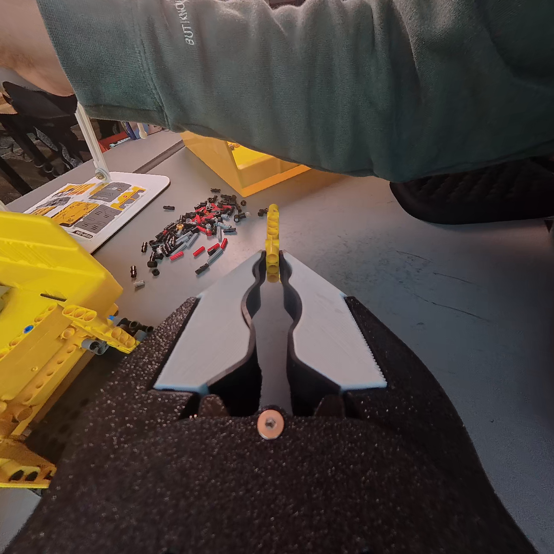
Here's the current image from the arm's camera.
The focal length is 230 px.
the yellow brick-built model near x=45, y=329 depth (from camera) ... 15cm.
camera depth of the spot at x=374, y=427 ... 5cm.
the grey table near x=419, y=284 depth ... 22cm.
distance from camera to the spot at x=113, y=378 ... 7cm.
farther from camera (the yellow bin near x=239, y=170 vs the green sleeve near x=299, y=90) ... The yellow bin.
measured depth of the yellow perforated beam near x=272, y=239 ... 13cm.
